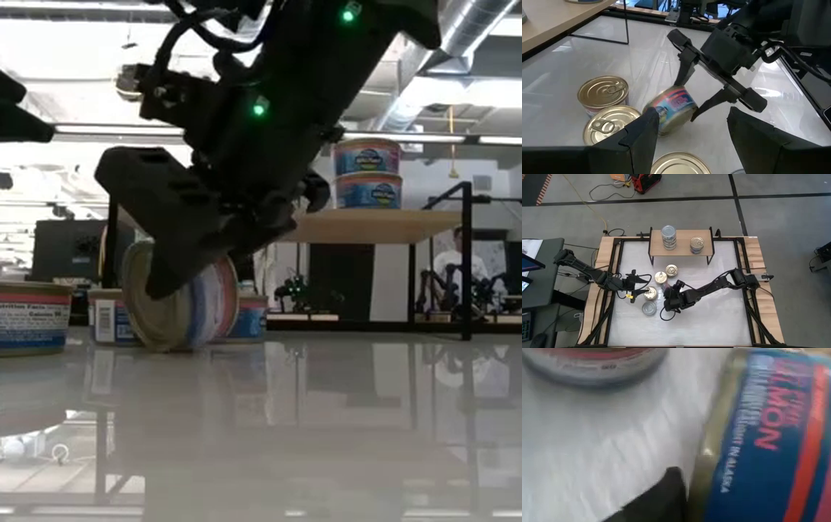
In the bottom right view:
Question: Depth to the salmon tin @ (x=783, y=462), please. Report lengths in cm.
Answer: 7.8 cm

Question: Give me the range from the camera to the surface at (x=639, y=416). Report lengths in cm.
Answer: 16.7 cm

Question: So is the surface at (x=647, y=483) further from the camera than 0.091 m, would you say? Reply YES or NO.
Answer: YES

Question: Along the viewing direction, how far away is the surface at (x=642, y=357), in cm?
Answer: 14.7 cm

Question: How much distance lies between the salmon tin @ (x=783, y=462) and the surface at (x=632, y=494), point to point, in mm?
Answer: 89 mm

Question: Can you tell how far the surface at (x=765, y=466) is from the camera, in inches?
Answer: 3.1 in

